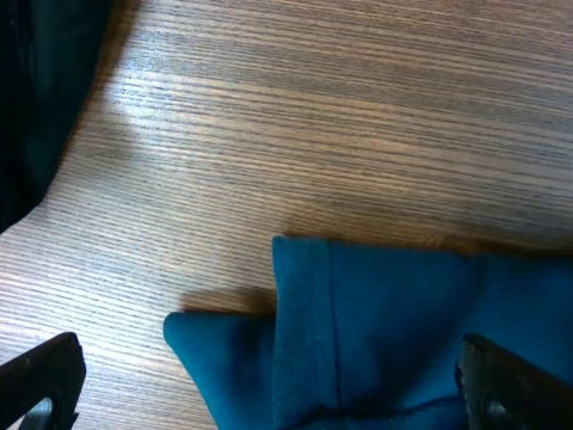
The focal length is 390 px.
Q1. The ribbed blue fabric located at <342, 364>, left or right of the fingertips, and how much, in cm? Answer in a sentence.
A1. Seen from the wrist camera, the ribbed blue fabric located at <342, 364> is offset from the fingertips by 2.6 centimeters right.

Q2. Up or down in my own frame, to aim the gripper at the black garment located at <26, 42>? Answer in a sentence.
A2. For pointing at the black garment located at <26, 42>, the required vertical shift in the gripper's frame is up.

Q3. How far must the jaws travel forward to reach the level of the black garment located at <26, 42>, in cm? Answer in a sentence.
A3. The approach-axis offset between the TCP and the black garment located at <26, 42> is 6.5 centimeters.

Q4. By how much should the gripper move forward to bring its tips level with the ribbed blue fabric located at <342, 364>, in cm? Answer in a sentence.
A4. The fingertips would draw level with the ribbed blue fabric located at <342, 364> after a forward move of 3.1 centimeters.

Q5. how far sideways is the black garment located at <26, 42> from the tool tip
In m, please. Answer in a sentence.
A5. Seen from the wrist camera, the black garment located at <26, 42> is offset from the fingertips by 0.078 meters left.

